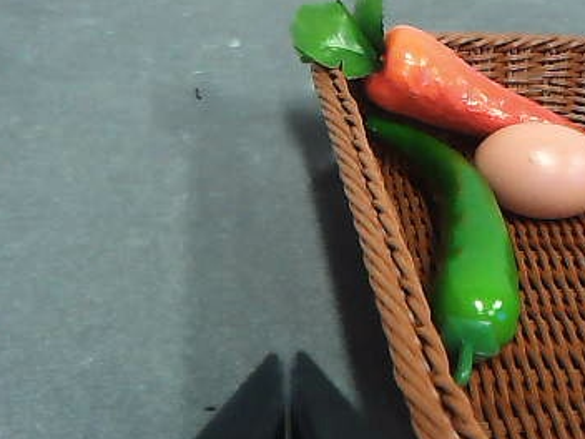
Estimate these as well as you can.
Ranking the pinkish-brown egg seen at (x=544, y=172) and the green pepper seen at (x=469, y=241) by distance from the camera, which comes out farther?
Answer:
the pinkish-brown egg
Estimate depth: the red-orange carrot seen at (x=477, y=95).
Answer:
14.1 in
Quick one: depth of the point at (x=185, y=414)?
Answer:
10.4 in
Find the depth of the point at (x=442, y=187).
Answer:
13.0 in
